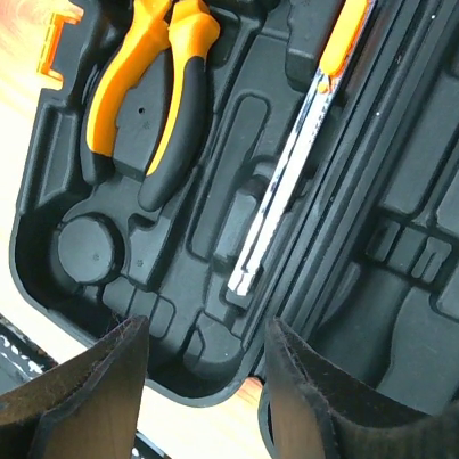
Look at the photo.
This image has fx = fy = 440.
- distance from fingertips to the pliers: 13 centimeters
